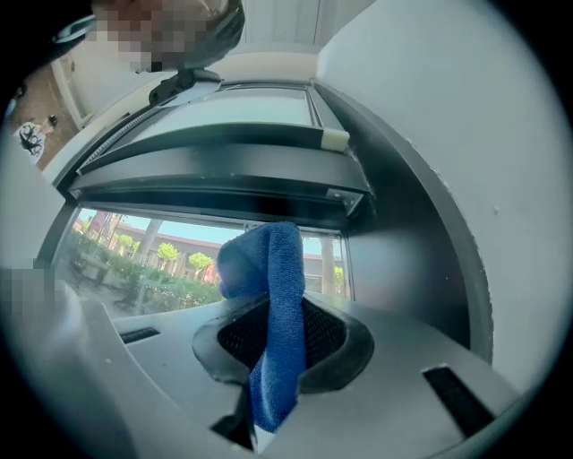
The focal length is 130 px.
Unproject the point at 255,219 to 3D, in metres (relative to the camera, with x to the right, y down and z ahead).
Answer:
(-0.040, -0.009, 0.171)

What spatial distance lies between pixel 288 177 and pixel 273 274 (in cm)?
8.5

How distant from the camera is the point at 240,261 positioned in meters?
0.113

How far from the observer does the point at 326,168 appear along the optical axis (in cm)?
13.1

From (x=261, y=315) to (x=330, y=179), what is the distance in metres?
0.126

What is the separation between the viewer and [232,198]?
17.3 centimetres

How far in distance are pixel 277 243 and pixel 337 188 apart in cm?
7.5

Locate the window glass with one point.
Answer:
(160, 255)

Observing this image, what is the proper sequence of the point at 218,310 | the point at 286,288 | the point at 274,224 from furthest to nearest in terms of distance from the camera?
the point at 274,224 → the point at 286,288 → the point at 218,310

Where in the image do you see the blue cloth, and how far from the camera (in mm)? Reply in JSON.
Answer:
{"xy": [273, 270], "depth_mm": 97}

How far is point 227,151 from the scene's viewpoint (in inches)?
5.55

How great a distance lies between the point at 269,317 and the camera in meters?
0.084

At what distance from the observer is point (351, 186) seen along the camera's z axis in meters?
0.120

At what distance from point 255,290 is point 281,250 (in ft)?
0.146

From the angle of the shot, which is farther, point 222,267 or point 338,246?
point 338,246

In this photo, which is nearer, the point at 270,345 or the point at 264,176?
the point at 270,345

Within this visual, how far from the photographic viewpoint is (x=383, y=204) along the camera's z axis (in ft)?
0.370

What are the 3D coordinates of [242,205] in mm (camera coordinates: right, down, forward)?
(-59, -27, 172)

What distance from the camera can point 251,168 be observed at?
0.402 feet
